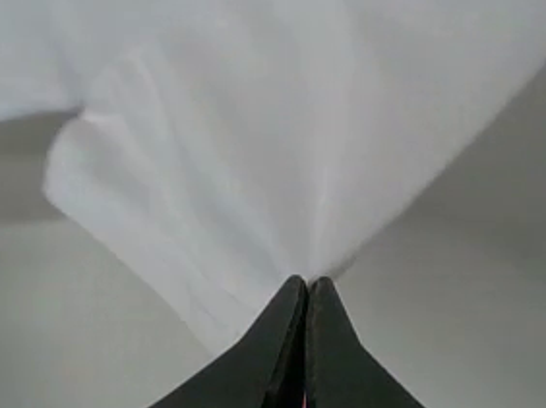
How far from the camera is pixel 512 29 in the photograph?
1.051 ft

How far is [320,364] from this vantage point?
3.90 inches

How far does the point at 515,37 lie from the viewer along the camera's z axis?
0.320m

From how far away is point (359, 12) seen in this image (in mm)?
342

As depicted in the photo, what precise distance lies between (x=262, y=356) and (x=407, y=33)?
259 mm

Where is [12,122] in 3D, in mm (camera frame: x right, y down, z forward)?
(-176, -55, 532)

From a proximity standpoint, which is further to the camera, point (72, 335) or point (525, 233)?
point (72, 335)

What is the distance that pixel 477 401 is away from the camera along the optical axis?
1.105 feet

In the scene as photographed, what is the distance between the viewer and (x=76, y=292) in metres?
0.499

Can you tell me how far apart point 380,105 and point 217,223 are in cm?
9.4

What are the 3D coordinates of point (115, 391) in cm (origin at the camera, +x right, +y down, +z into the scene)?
(-9.7, 11.6, 47.8)

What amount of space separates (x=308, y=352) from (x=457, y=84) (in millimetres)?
249

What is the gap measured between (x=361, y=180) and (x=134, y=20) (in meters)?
0.176

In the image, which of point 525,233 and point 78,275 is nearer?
point 525,233

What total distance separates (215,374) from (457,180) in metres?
0.264

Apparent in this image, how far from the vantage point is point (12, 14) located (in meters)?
0.494

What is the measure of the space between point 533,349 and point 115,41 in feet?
0.929

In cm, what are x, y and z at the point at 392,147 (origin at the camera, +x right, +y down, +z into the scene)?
(5.4, -2.5, 34.1)

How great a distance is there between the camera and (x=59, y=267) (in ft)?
1.672

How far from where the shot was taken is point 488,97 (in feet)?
1.081
